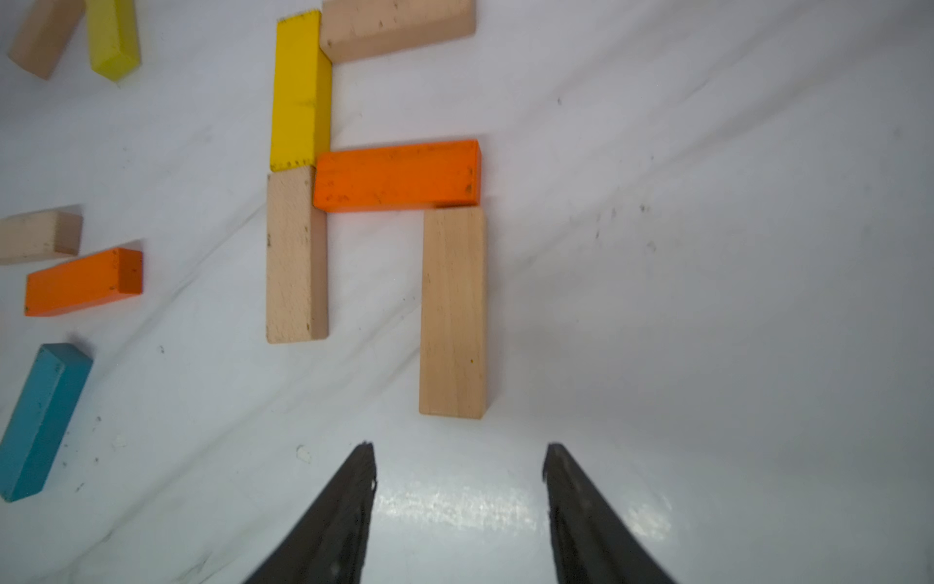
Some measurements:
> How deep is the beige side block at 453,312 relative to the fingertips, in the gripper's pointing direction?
2.5in
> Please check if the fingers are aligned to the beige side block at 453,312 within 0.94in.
yes
